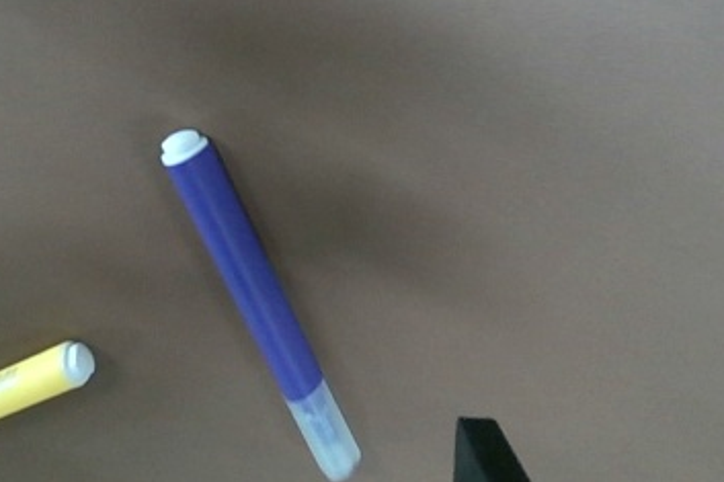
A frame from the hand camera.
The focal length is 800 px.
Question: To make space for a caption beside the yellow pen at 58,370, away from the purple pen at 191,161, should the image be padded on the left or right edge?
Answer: left

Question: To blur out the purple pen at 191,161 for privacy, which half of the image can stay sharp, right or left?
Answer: right

